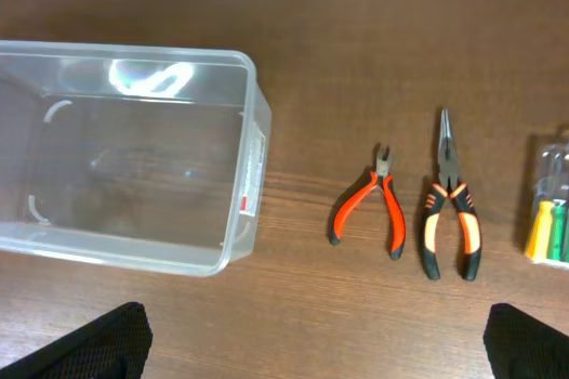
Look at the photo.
For alignment with the container located at column 122, row 129, what lateral step should the arm take? left 0.228 m
How much approach distance remains between the fingertips and the container located at column 122, row 129? 0.328 m
